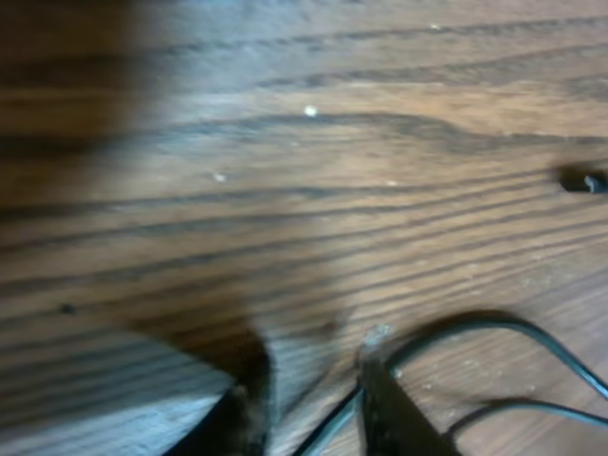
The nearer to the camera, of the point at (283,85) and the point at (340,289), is the point at (283,85).
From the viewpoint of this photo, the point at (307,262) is 8.8 centimeters away.
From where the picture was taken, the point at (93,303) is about 7.1 centimeters away.
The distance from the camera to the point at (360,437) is 13.1 centimeters.
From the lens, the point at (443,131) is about 8.8 centimeters away.
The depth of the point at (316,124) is 7.4 centimeters.
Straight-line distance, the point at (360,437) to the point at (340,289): 6.5 centimeters.
